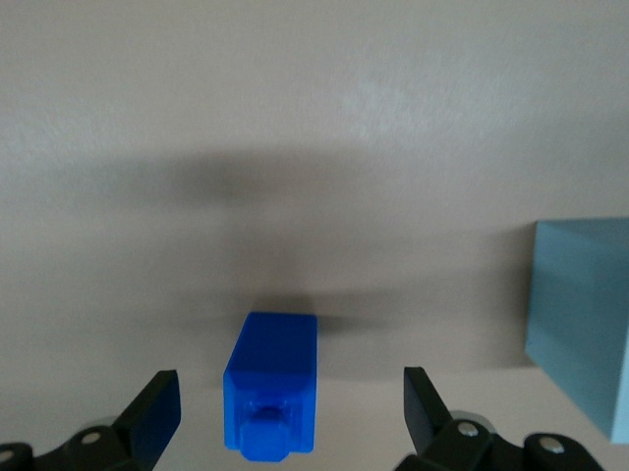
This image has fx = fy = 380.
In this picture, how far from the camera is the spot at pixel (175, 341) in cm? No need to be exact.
About 25 cm.
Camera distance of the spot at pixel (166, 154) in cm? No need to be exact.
About 23 cm.
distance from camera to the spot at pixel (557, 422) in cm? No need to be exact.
About 26 cm.
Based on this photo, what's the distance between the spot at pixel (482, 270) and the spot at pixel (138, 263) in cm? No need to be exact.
About 22 cm.
